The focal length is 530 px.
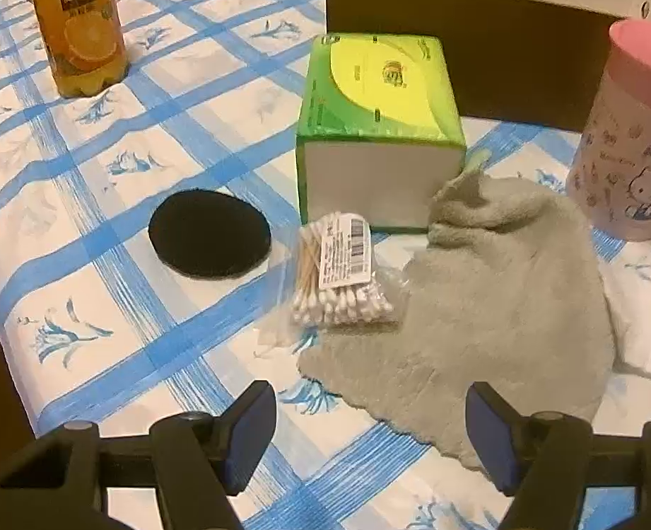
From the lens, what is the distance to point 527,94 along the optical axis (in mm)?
395

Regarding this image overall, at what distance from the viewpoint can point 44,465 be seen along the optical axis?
0.270 ft

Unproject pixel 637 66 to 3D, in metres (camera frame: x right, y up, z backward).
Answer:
(0.181, 0.118, -0.255)

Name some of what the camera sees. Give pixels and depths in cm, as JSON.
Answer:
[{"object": "open dark box", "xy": [498, 22], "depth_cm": 35.2}, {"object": "grey fluffy cloth", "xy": [498, 305], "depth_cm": 28.9}, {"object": "green tissue pack", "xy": [379, 126], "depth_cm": 29.2}, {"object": "white soft mitt", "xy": [640, 323], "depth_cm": 28.8}, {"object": "pink-lidded cartoon cup", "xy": [647, 126], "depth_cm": 27.3}]

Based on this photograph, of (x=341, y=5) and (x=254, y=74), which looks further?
(x=254, y=74)

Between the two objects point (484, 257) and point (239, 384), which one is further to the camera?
point (484, 257)

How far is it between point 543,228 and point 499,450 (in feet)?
0.793

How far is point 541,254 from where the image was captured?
305mm

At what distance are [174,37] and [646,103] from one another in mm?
501

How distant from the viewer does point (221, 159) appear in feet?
1.326

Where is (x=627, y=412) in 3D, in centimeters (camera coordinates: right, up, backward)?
(16.9, -8.5, -25.6)

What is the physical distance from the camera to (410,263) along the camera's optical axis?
1.053ft

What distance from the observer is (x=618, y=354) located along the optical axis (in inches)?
10.38

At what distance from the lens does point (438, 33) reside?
1.214 ft

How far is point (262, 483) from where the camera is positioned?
24.6 cm

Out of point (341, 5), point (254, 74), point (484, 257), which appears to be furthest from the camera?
point (254, 74)

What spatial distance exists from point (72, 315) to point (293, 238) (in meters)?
0.155

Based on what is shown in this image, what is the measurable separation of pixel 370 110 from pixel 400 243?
3.54 inches
